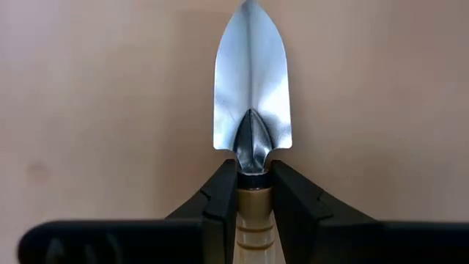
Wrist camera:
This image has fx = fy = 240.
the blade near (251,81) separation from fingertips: 4.1 centimeters
